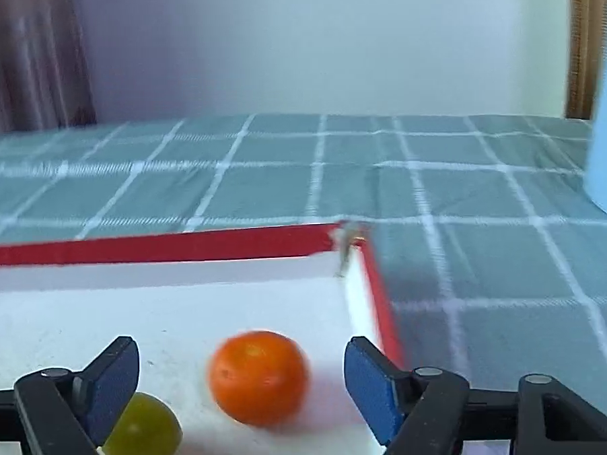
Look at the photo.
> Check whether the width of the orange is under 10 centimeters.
Yes
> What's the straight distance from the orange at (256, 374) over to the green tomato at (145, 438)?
Around 5.4 centimeters
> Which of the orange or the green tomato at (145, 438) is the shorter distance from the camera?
The green tomato
